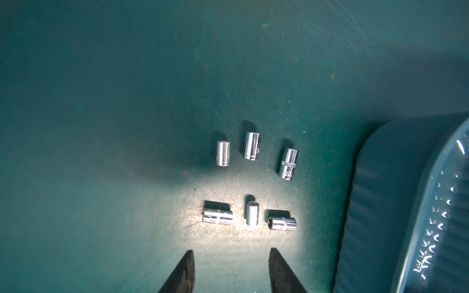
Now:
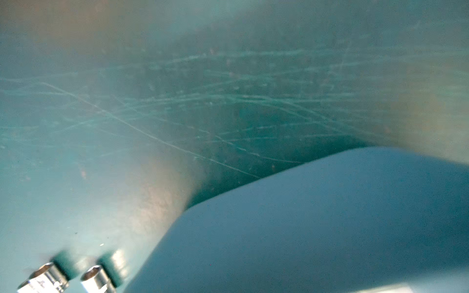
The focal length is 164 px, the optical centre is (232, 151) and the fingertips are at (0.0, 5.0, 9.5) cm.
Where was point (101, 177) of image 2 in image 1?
[340, 83]
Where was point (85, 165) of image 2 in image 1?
[337, 72]
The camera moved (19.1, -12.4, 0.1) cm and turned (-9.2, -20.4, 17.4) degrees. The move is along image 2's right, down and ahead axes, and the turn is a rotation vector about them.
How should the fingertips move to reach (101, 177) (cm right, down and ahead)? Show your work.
Match in image 1: (340, 83)
Lens distortion: small
Corrected for the turn = (340, 83) rotated by (9.2, 20.4, -17.4) degrees = (429, -46)
Parallax in x = 429 - 101 = 328 px
Pixels from centre = 429 - 232 = 197 px
Depth = (focal length * move right - pixels from centre * move ahead) / parallax = (164 * 19.1 - 197 * 0.1) / 328 = (3132.4 - 19.7) / 328 = 3112.7 / 328 = 9.5 cm
Right of the camera = (x - centre x) * depth / focal length = (101 - 232) * 9.5 / 164 = -7.6 cm
Down from the camera = (y - centre y) * depth / focal length = (177 - 151) * 9.5 / 164 = 1.5 cm
From the fingertips = (right, down, depth) - fingertips = (-7.6, 1.5, 9.5) - (0.0, 5.0, 9.5) = (-7.6, -3.5, 0.0) cm
If I closed now, would that point be between the fingertips? no
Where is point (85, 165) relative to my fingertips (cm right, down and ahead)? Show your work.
Match in image 1: (337, 72)
Lens distortion: small
Corrected for the turn = (337, 72) rotated by (9.2, 20.4, -17.4) degrees = (420, -61)
Parallax in x = 420 - 85 = 335 px
Pixels from centre = 420 - 232 = 188 px
Depth = (focal length * move right - pixels from centre * move ahead) / parallax = (164 * 19.1 - 188 * 0.1) / 335 = (3132.4 - 18.8) / 335 = 3113.6 / 335 = 9.3 cm
Right of the camera = (x - centre x) * depth / focal length = (85 - 232) * 9.3 / 164 = -8.3 cm
Down from the camera = (y - centre y) * depth / focal length = (165 - 151) * 9.3 / 164 = 0.8 cm
From the fingertips = (right, down, depth) - fingertips = (-8.3, 0.8, 9.3) - (0.0, 5.0, 9.5) = (-8.3, -4.2, -0.2) cm
If I closed now, would that point be between the fingertips? no
